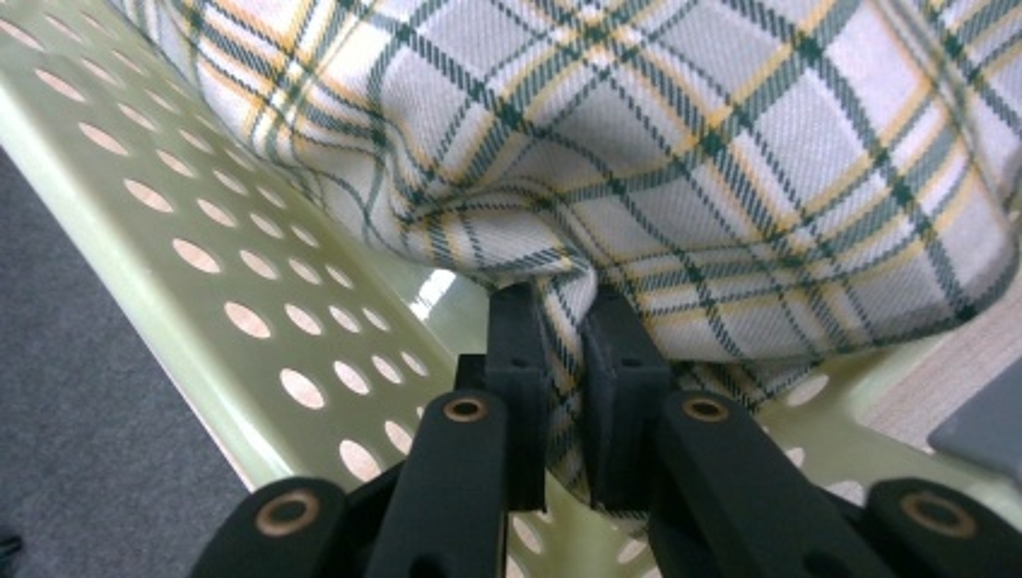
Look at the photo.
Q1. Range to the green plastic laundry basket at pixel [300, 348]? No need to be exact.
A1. 93 mm

